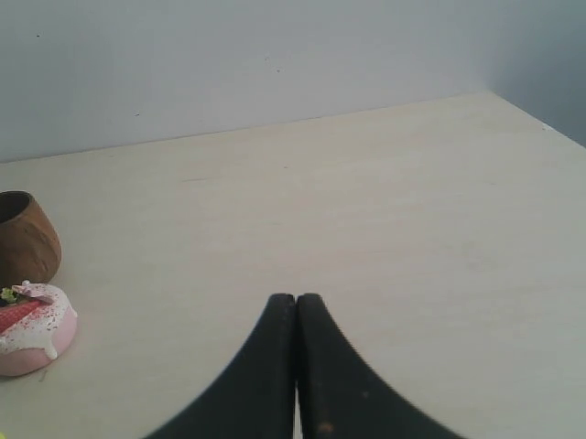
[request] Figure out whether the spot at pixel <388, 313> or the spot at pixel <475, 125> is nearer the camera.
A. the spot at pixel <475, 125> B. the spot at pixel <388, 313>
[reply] B
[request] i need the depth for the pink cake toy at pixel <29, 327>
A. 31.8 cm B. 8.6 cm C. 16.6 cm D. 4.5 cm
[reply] A
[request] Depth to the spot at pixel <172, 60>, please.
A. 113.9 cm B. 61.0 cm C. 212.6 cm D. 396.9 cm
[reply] B
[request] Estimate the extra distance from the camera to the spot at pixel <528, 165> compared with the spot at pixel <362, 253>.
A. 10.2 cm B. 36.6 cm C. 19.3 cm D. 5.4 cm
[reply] A
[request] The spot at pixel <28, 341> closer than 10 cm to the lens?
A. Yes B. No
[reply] B
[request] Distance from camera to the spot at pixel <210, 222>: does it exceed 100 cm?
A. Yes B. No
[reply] B
